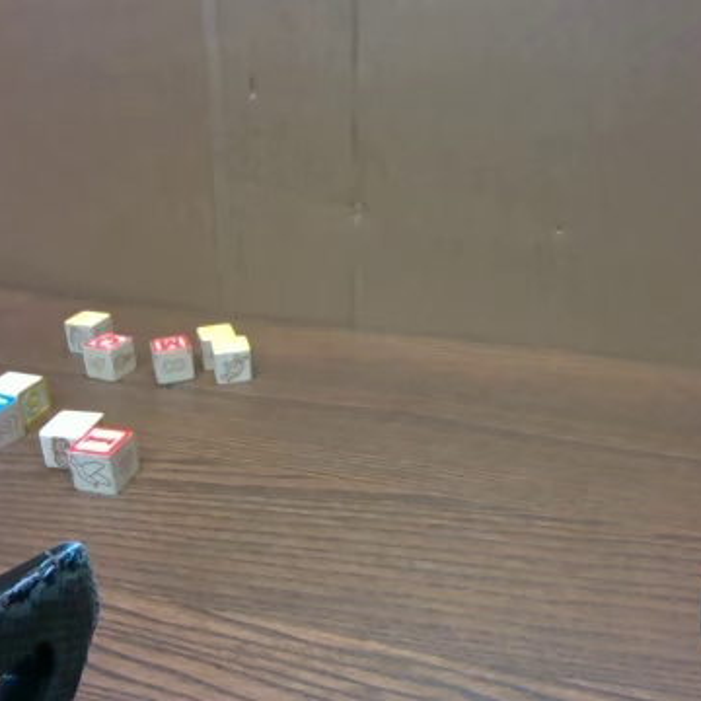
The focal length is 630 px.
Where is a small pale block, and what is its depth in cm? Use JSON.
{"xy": [104, 464], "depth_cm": 39.4}
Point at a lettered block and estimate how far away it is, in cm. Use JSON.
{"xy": [110, 353], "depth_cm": 52.9}
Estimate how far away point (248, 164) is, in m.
0.620
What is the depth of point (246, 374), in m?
0.546
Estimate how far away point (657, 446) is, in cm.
47.5
